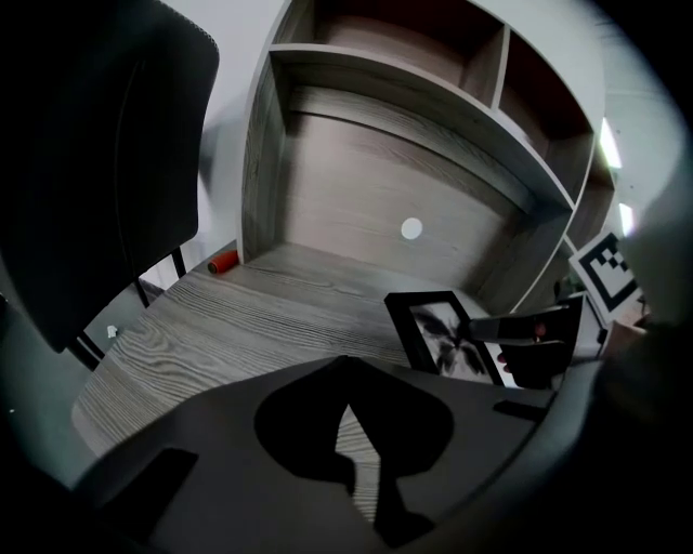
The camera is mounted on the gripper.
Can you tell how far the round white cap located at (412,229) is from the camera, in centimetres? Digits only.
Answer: 34.8
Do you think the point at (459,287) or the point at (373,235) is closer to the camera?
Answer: point at (373,235)
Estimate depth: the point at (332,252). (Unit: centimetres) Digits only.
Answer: 38.7
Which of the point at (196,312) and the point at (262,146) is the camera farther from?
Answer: point at (262,146)
